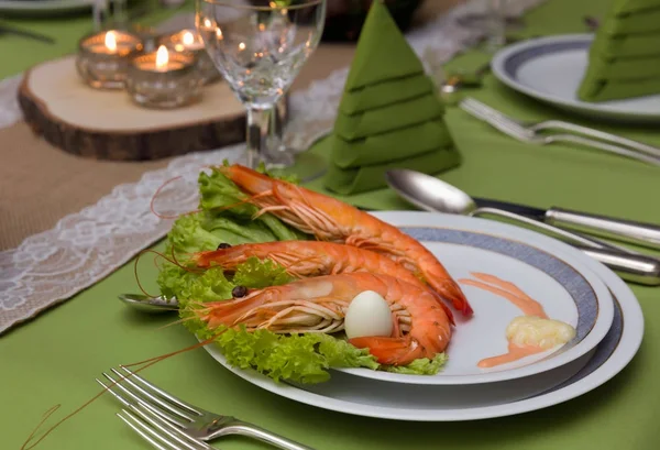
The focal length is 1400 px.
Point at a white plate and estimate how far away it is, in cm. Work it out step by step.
Location: (482, 410)
Edges: (248, 381), (640, 321)
Apparent size = √((640 − 248)² + (381 − 321)²) = 397 px
Actual size ≈ 21.6 cm
Distance from the camera = focal length × actual size ÷ apparent size = 1400 × 21.6 ÷ 397 = 76.2 cm
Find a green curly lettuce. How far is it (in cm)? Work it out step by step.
Location: (256, 275)
Edges: (179, 218), (430, 374)
Apparent size = √((430 − 179)² + (374 − 218)²) = 296 px
Actual size ≈ 17.5 cm
Distance from the camera = focal length × actual size ÷ apparent size = 1400 × 17.5 ÷ 296 = 82.8 cm
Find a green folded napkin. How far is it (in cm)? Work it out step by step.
Location: (380, 169)
Edges: (323, 183), (460, 156)
Apparent size = √((460 − 323)² + (183 − 156)²) = 140 px
Actual size ≈ 10.7 cm
Distance from the camera = focal length × actual size ÷ apparent size = 1400 × 10.7 ÷ 140 = 107.0 cm
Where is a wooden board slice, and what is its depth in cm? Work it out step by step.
Location: (122, 117)
Edges: (19, 101), (285, 108)
Apparent size = √((285 − 19)² + (108 − 101)²) = 266 px
Actual size ≈ 22.7 cm
Distance from the camera = focal length × actual size ÷ apparent size = 1400 × 22.7 ÷ 266 = 119.5 cm
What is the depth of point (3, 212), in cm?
104.0
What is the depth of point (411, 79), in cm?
109.6
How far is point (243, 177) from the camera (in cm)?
90.5
